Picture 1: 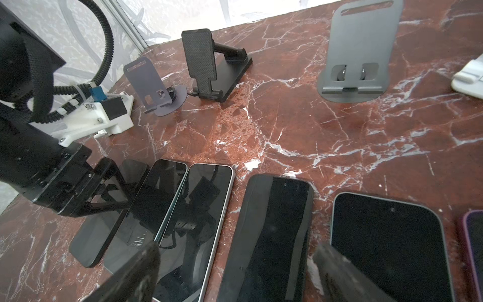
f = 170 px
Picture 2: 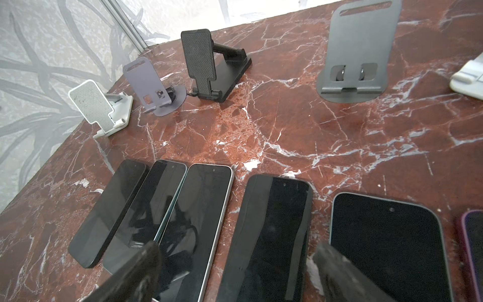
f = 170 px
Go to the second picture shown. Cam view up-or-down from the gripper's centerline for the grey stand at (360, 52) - up
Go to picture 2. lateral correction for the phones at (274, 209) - right
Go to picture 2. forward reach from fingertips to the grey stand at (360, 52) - 0.14 meters
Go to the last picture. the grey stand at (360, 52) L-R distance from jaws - 0.14 meters right
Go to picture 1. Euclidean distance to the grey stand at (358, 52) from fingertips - 0.22 meters
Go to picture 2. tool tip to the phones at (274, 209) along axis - 0.07 meters
